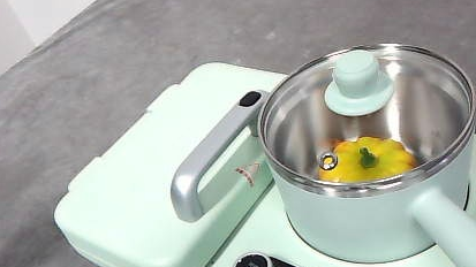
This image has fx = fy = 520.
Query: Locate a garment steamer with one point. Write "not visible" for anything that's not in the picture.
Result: not visible
Query: Locate the pumpkin and estimate the distance from the camera (cm). Write "not visible" for anything that's not in the picture.
Result: (x=369, y=160), 40 cm
Query: Along the viewing direction, how far away is the lid seen at (x=360, y=78)? Report lengths in cm. Use a full sentence. Write "not visible" for anything that's not in the picture.
Result: From the lens, the lid seen at (x=360, y=78) is about 36 cm away.
